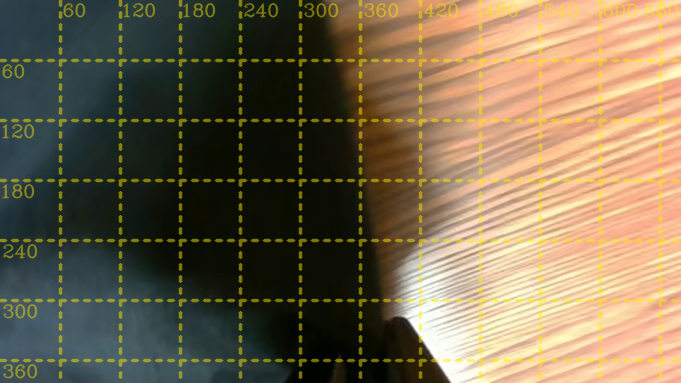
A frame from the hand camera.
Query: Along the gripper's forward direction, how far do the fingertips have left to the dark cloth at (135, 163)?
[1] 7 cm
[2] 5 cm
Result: [1]
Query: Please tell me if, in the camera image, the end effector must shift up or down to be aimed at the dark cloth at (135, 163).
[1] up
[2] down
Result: [1]
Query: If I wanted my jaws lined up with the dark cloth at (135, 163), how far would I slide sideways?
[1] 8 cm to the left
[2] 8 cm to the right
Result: [1]
